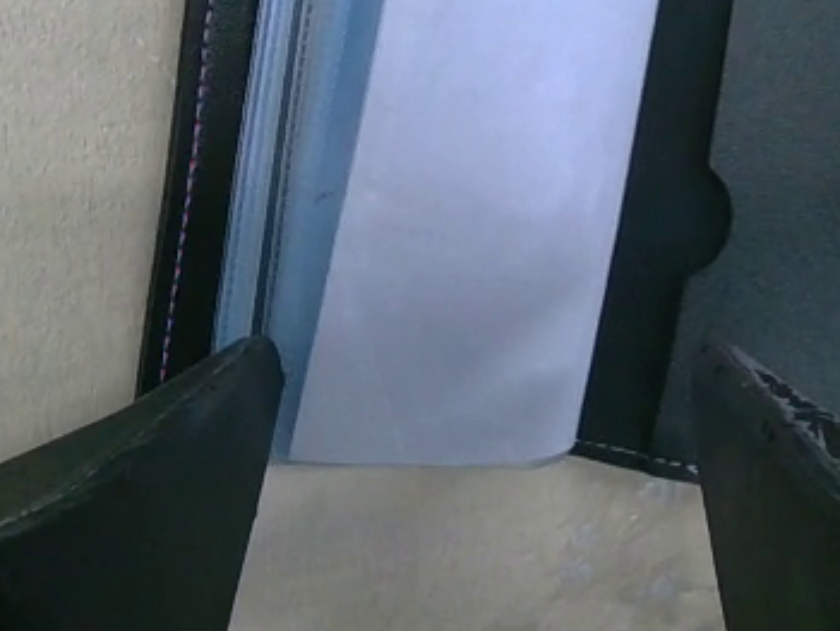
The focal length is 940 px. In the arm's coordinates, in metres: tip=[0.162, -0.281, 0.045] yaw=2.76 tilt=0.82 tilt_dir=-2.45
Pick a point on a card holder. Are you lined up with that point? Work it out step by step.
Card holder: at (817, 106)
Spot straight below the gripper: (445, 333)
Error right in the image ≈ 0.073 m
Error up in the image ≈ 0.038 m
Image right, in the arm's axes = (cos(yaw), sin(yaw)) = (cos(2.76), sin(2.76)) = (-0.928, 0.372)
Image up, in the arm's axes = (-sin(yaw), cos(yaw)) = (-0.372, -0.928)
Move = error right × image right + error up × image up = 0.073 × (-0.928, 0.372) + 0.038 × (-0.372, -0.928) = (-0.082, -0.008) m
New position = tip + move = (0.162, -0.281) + (-0.082, -0.008) = (0.080, -0.289) m
Distance to move = √((-0.082)² + (-0.008)²) = 0.082 m
Lined up (within 0.02 m)? 0.082 ≥ 0.02, so no
